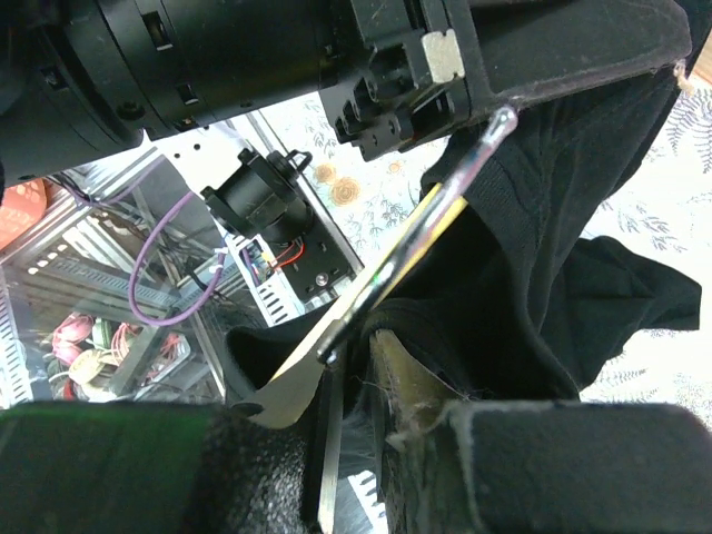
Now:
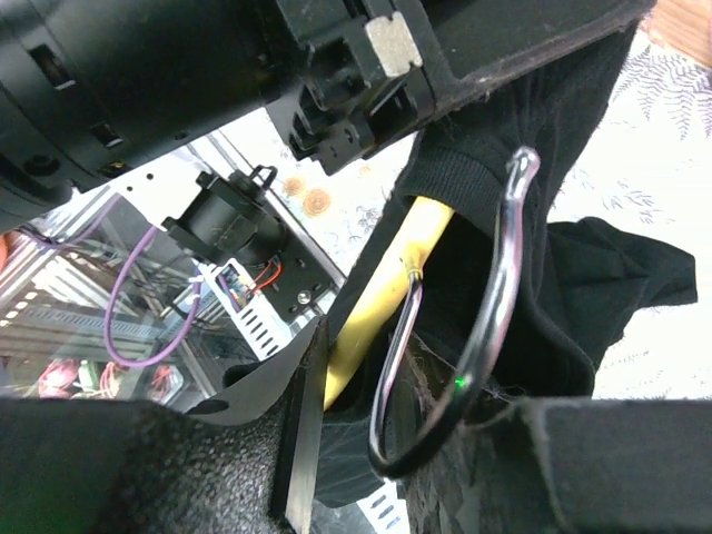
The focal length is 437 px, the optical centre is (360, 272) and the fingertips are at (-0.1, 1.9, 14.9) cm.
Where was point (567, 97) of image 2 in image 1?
[592, 127]
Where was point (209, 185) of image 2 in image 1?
[250, 161]
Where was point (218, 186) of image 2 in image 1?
[257, 163]
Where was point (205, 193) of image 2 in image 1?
[244, 168]
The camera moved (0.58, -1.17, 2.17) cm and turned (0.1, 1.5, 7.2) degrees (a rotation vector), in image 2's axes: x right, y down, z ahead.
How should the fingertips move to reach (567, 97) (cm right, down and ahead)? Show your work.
Same point in image 1: (592, 127)
Lens distortion: small
Without the rotation = (592, 127) rotated by (-0.1, -1.5, -7.2) degrees = (558, 103)
Shift in x = 558 - 567 = -9 px, too small to triangulate
Depth ~ 12.9 cm
Right of the camera = (x - centre x) * depth / focal length = (567 - 360) * 12.9 / 437 = 6.1 cm
Down from the camera = (y - centre y) * depth / focal length = (97 - 272) * 12.9 / 437 = -5.2 cm
Offset = (right, down, depth) - fingertips = (6.1, -5.2, 12.9) - (-0.1, 1.9, 14.9) = (6.2, -7.1, -2.0) cm
Would the fingertips close on that exact spot? no
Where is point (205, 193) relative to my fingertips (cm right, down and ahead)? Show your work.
Same point in image 1: (244, 168)
Lens distortion: small
Without the rotation = (244, 168) rotated by (-0.1, -1.5, -7.2) degrees = (220, 184)
Shift in x = 220 - 205 = 15 px
Pixels from centre = 220 - 360 = -140 px
Depth = (focal length * move right - pixels from centre * move ahead) / shift = (437 * 0.58 - (-140) * 2.17) / 15 = (253.46 - (-303.8)) / 15 = 557.26 / 15 = 37.2 cm
Right of the camera = (x - centre x) * depth / focal length = (205 - 360) * 37.2 / 437 = -13.2 cm
Down from the camera = (y - centre y) * depth / focal length = (193 - 272) * 37.2 / 437 = -6.7 cm
Offset = (right, down, depth) - fingertips = (-13.2, -6.7, 37.2) - (-0.1, 1.9, 14.9) = (-13.1, -8.6, 22.3) cm
Would the fingertips close on that exact spot? no
